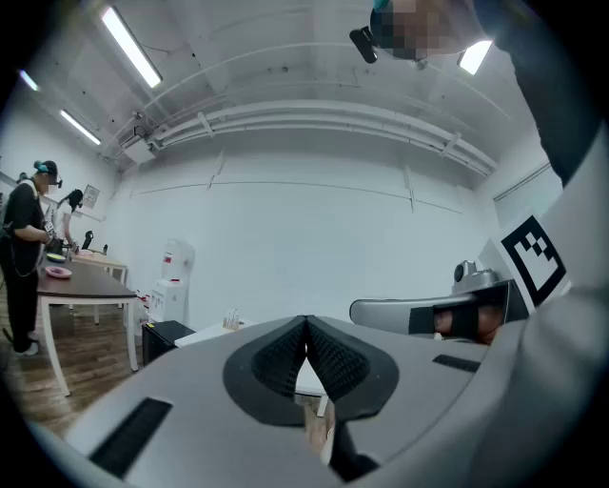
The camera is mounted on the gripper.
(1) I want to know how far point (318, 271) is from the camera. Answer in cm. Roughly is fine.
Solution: around 128cm
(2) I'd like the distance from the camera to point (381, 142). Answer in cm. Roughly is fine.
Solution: around 159cm
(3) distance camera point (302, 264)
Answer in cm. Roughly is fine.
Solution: around 130cm
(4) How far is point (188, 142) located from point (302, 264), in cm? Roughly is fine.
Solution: around 322cm
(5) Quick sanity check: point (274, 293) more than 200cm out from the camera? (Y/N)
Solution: N
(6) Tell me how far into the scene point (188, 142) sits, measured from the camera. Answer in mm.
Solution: around 2010mm
